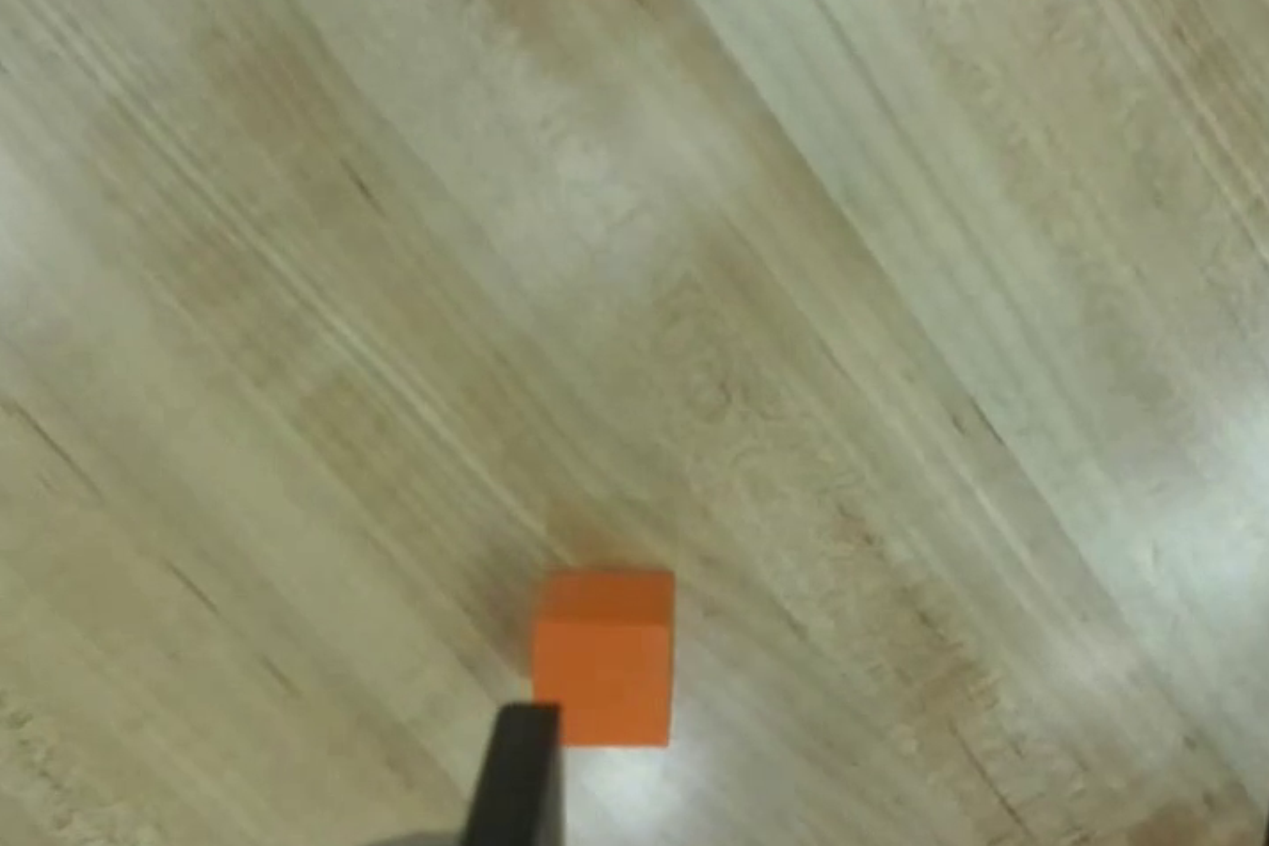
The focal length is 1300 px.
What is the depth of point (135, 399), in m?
0.25
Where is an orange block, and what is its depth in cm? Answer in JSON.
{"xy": [610, 665], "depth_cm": 23.7}
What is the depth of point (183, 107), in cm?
22.8
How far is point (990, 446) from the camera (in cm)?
25.0
